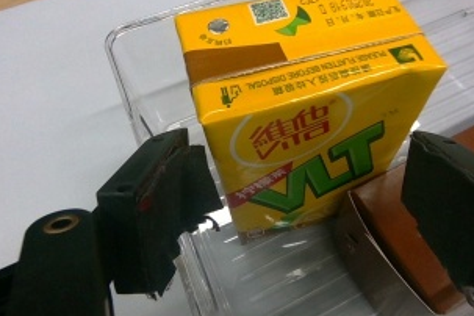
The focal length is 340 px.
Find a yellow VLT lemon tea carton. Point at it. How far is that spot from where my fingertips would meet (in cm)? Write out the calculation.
Where the fingertips would meet: pixel (296, 165), depth ~ 11.4 cm
Yellow VLT lemon tea carton: pixel (316, 66), depth ~ 8.4 cm
Ahead = object depth - fingertip depth = 8.4 - 11.4 = -3.0 cm
Right of the fingertips ~ 0.3 cm
Down from the fingertips ~ -2.6 cm
Straight-line distance = sqrt(ahead**2 + right**2 + down**2) = sqrt((-3.0)**2 + 0.3**2 + (-2.6)**2) = 4.0 cm
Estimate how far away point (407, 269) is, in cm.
11.0
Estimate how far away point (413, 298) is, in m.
0.108
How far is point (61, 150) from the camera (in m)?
0.208
